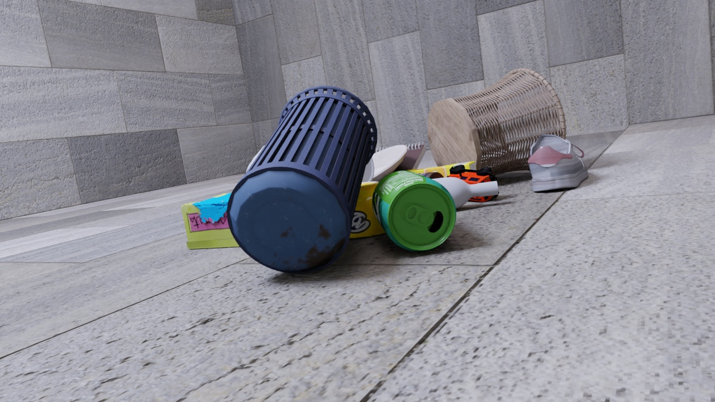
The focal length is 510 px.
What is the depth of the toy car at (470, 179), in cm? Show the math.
Edge pixels: (449, 176), (495, 176)
Real size: about 7.9 cm
Apparent size = 495 - 449 = 46 px
Depth = focal length * real size / apparent size = 510 * 7.9 / 46 = 87.6 cm
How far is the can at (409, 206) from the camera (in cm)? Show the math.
Edge pixels: (373, 208), (456, 208)
Real size: about 9.9 cm
Apparent size = 456 - 373 = 83 px
Depth = focal length * real size / apparent size = 510 * 9.9 / 83 = 60.8 cm
